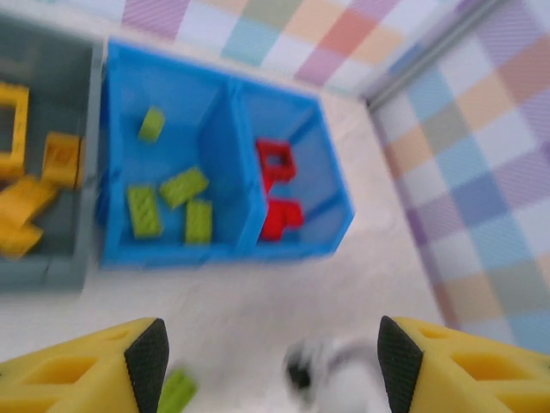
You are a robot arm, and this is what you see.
the orange lego at <14, 95> from fingertips, gripper axes: left: 277 millimetres / up: 23 millimetres / forward: 311 millimetres
the blue bin at <216, 111> horizontal offset from tool tip: left: 73 millimetres
lateral gap from the jaws to the small lime brick at <153, 122>: left: 154 millimetres
forward reach from the jaw tips to the longer green lego at <142, 202>: 303 millimetres
